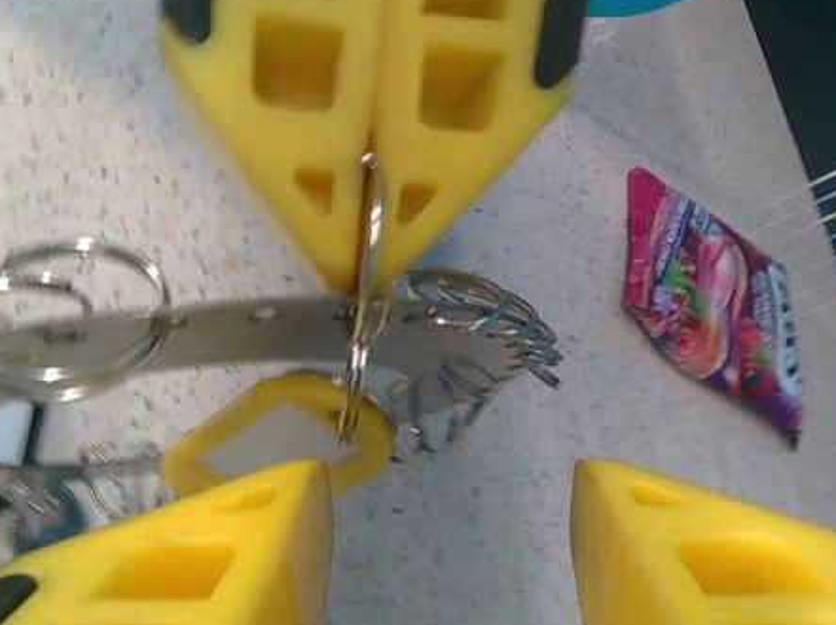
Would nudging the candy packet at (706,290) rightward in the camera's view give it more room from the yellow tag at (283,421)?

yes

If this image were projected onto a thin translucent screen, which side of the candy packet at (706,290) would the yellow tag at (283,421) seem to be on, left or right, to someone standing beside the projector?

left

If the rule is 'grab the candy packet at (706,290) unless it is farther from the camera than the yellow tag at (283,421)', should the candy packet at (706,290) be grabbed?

no

